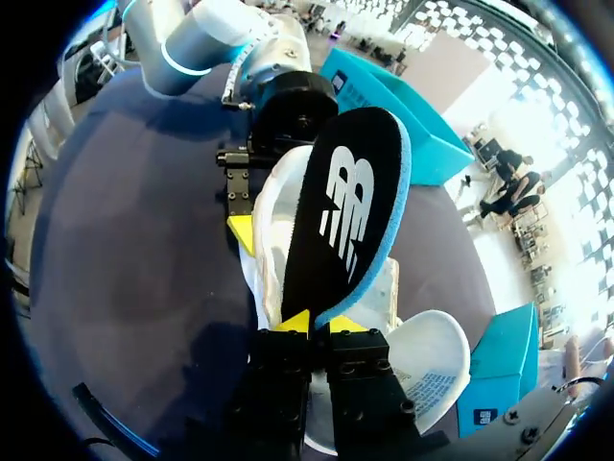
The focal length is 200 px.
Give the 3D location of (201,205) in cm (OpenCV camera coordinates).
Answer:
(-13.8, -3.6, 20.5)

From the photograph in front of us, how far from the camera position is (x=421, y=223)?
0.370 metres

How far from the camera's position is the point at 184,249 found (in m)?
0.177

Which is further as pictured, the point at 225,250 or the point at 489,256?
the point at 489,256

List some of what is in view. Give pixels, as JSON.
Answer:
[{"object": "insole", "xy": [350, 212]}]

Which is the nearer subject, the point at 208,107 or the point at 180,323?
the point at 180,323

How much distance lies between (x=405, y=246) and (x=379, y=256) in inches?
10.65

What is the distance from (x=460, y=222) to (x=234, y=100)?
585 millimetres

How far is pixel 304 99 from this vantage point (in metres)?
0.133

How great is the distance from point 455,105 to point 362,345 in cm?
592.8

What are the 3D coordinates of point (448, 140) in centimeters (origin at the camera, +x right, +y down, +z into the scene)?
(36.1, -26.9, 44.0)

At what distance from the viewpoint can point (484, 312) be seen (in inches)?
14.46

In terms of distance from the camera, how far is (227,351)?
0.155 meters

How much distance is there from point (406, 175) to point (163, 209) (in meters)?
0.241

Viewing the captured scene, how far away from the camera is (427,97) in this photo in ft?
13.311

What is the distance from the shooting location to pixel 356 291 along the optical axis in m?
0.079

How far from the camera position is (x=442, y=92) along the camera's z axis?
11.848 ft

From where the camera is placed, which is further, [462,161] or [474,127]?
[474,127]
